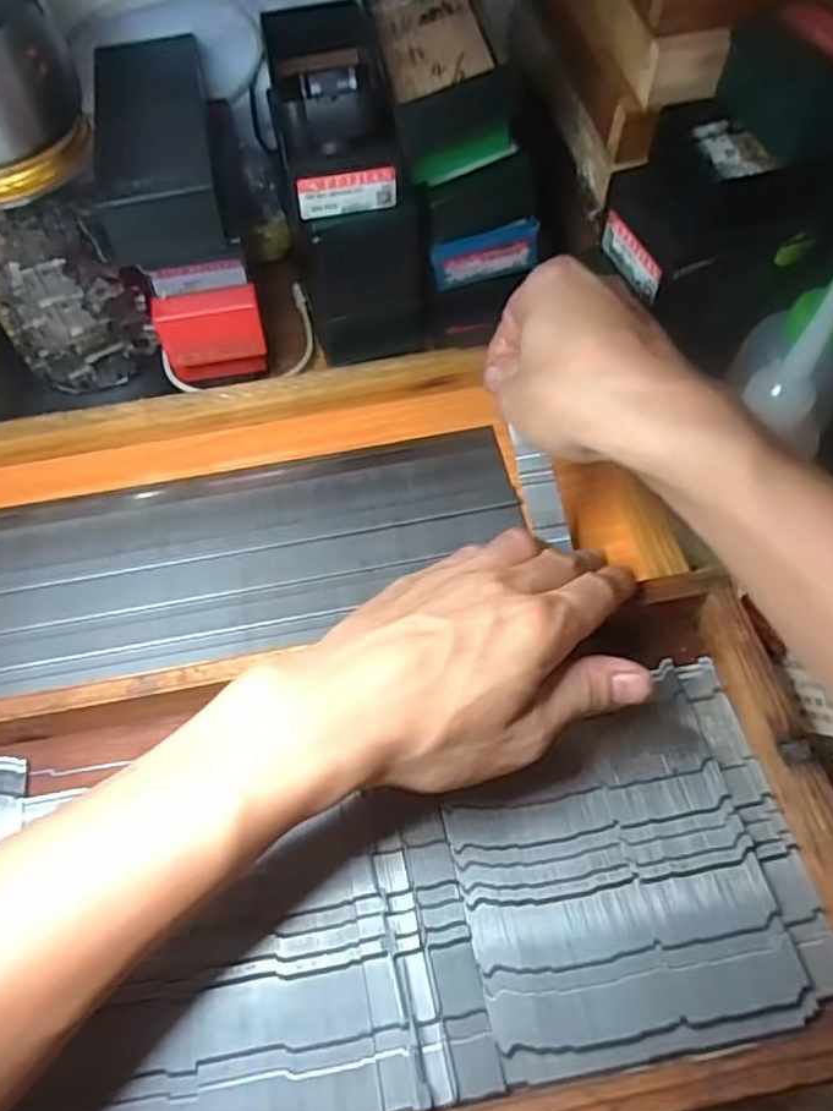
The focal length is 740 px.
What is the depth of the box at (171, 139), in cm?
42.9
